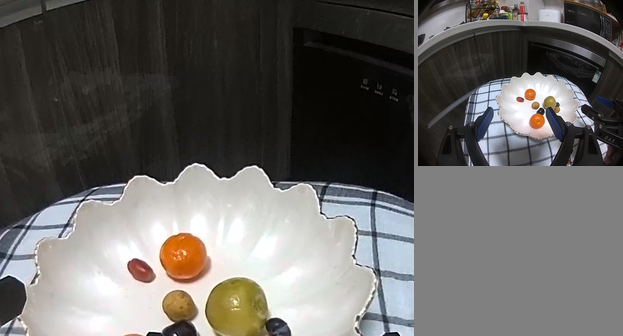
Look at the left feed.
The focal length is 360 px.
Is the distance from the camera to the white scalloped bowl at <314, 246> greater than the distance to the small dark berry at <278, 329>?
yes

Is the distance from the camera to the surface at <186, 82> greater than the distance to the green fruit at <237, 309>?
yes

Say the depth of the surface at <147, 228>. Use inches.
14.3

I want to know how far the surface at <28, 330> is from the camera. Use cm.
22.7

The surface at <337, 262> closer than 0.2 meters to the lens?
no

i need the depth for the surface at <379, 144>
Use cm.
49.4

